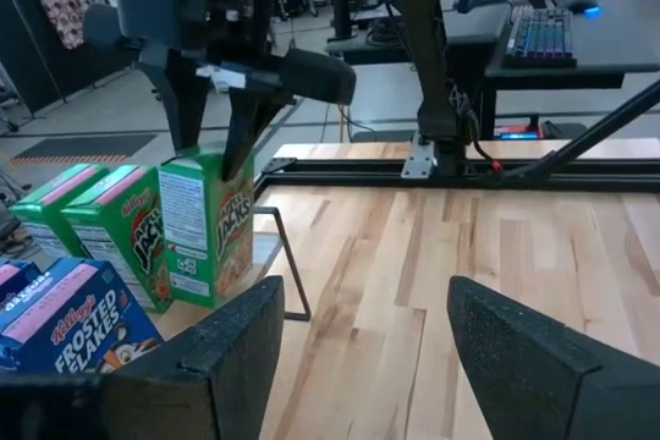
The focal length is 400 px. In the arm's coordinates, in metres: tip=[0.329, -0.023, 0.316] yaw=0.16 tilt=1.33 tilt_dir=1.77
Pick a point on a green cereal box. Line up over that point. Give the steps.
Green cereal box: at (38, 209)
Spot straight below the gripper: below the picture
Offset right in the picture: about -0.261 m
Offset up in the picture: about 0.190 m
Picture right, in the arm's axes = (cos(yaw), sin(yaw)) = (cos(0.16), sin(0.16)) = (0.987, 0.159)
Picture up, in the arm's axes = (-sin(yaw), cos(yaw)) = (-0.159, 0.987)
Move = offset right * picture right + offset up * picture up = -0.261 * (0.987, 0.159) + 0.190 * (-0.159, 0.987) = (-0.288, 0.146) m
New position = tip + move = (0.329, -0.023) + (-0.288, 0.146) = (0.041, 0.123) m
Length of the move = sqrt((-0.288)^2 + 0.146^2) = 0.323 m
Lined up already (within 0.02 m)? 0.323 >= 0.02, so no
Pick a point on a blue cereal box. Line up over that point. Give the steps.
Blue cereal box: at (73, 328)
Spot straight below the gripper: below the picture
Offset right in the picture: about -0.169 m
Offset up in the picture: about 0.071 m
Picture right, in the arm's axes = (cos(yaw), sin(yaw)) = (cos(0.16), sin(0.16)) = (0.987, 0.159)
Picture up, in the arm's axes = (-sin(yaw), cos(yaw)) = (-0.159, 0.987)
Move = offset right * picture right + offset up * picture up = -0.169 * (0.987, 0.159) + 0.071 * (-0.159, 0.987) = (-0.178, 0.043) m
New position = tip + move = (0.329, -0.023) + (-0.178, 0.043) = (0.151, 0.020) m
Length of the move = sqrt((-0.178)^2 + 0.043^2) = 0.183 m
Lined up already (within 0.02 m)? 0.183 >= 0.02, so no
